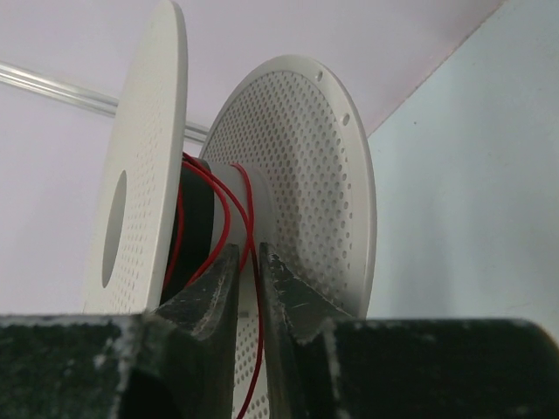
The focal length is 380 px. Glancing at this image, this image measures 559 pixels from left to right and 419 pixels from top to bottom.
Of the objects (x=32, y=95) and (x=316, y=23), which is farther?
(x=32, y=95)

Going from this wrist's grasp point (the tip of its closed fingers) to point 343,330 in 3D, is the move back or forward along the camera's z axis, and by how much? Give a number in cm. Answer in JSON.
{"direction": "back", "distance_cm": 11.2}

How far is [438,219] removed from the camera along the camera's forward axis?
0.51 m

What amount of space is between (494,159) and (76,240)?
66.0 centimetres

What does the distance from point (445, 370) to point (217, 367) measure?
4.6cm

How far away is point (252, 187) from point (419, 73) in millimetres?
577

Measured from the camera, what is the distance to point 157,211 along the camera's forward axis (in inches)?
4.07

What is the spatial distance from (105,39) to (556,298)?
734mm

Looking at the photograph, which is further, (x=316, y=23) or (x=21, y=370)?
(x=316, y=23)

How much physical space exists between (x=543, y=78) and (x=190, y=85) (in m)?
0.56

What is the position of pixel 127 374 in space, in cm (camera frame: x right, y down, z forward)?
(-1.3, 1.4, 3.1)

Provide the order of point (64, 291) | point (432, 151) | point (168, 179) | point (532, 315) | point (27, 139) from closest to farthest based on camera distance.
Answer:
point (168, 179) → point (532, 315) → point (432, 151) → point (64, 291) → point (27, 139)

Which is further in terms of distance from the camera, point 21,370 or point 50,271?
point 50,271

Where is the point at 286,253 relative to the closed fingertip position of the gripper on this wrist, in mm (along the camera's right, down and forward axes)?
(15, 0, 3)

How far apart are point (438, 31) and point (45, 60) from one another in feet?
2.31

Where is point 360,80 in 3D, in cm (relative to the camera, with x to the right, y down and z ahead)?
(14.0, -22.7, 67.2)

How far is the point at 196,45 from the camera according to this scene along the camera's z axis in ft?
2.12

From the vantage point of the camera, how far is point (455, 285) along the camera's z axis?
0.45 metres

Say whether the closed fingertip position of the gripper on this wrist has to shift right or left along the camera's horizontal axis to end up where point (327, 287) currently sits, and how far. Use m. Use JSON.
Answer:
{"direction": "right", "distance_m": 0.028}

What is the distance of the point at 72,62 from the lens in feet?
2.27

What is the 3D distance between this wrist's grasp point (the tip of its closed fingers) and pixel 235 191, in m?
0.03

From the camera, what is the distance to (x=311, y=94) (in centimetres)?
15.2

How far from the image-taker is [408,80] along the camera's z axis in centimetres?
66.1

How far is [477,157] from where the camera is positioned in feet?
1.58

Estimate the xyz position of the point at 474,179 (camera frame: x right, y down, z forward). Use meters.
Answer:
(0.236, -0.037, 0.473)

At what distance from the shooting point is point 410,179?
598mm

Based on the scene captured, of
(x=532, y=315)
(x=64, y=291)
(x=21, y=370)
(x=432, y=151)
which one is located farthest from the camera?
(x=64, y=291)
